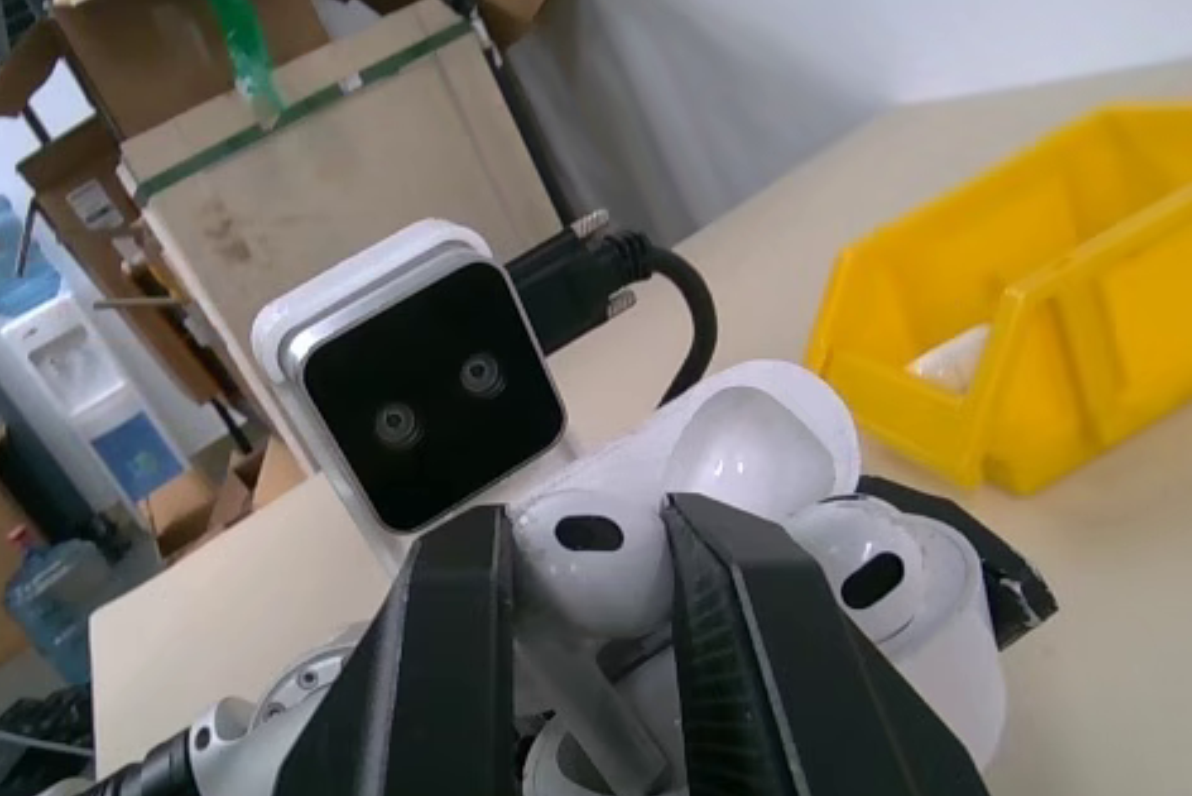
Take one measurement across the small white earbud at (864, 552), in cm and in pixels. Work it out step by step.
Actual size ≈ 1.6 cm
Edge pixels: (828, 502), (913, 618)
Apparent size = √((913 − 828)² + (618 − 502)²) = 144 px
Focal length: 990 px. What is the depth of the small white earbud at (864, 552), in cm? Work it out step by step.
Distance = focal length × actual size ÷ apparent size = 990 × 1.6 ÷ 144 = 11.0 cm
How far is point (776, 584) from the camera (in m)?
0.076
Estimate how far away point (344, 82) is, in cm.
110.7
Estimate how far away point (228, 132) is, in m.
1.077
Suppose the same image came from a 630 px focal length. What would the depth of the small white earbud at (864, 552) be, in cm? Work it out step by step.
Distance = focal length × actual size ÷ apparent size = 630 × 1.6 ÷ 144 = 7.0 cm
